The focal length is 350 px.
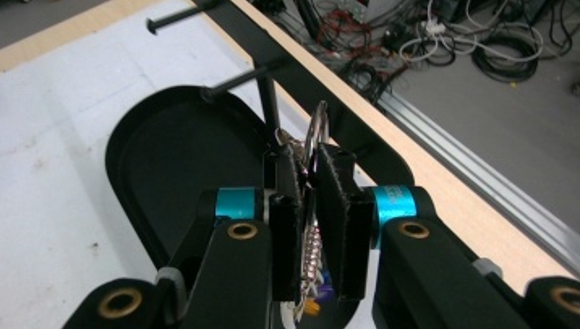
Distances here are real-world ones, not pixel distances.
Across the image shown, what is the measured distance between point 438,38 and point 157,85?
4.115 feet

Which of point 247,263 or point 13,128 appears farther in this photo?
point 13,128

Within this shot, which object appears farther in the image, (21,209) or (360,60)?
(360,60)

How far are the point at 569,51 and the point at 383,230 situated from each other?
1652mm

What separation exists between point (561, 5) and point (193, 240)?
6.090 feet

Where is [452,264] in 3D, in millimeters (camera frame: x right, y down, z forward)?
(28, 17, 62)

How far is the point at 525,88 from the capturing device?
1241mm

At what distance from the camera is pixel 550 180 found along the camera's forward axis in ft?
3.489

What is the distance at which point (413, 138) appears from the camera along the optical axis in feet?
3.767

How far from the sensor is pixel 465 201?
360mm

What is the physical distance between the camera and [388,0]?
1409 mm

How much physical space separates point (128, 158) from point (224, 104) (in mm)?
118

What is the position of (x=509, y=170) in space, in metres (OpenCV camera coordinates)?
(0.651, 0.019, 1.084)

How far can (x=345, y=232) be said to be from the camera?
0.267ft

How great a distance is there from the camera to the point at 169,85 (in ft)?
1.388

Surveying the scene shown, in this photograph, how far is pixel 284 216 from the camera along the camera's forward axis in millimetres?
82

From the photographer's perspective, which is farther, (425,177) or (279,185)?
(425,177)

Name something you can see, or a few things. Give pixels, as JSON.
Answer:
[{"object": "shiny metal key ring", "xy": [319, 133]}]
